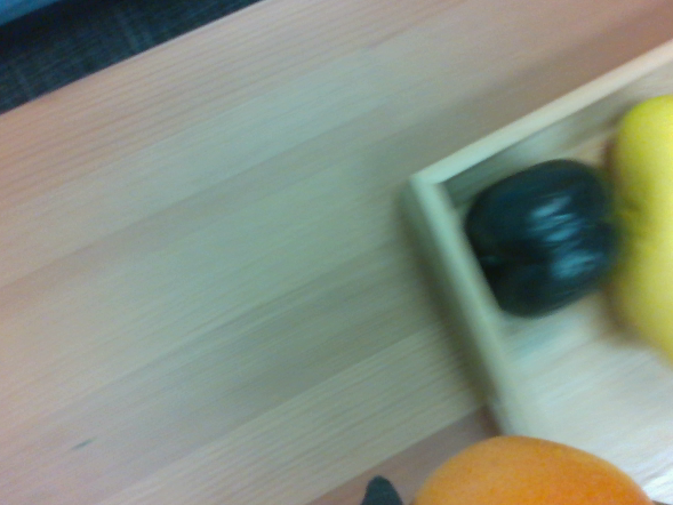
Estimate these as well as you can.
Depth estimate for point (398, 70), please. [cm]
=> About 33 cm.
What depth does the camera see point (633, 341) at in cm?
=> About 33 cm.
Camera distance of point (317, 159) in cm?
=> About 32 cm.
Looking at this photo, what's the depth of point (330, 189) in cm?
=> About 32 cm.
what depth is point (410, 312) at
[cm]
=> About 32 cm.
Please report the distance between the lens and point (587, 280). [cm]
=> About 28 cm.
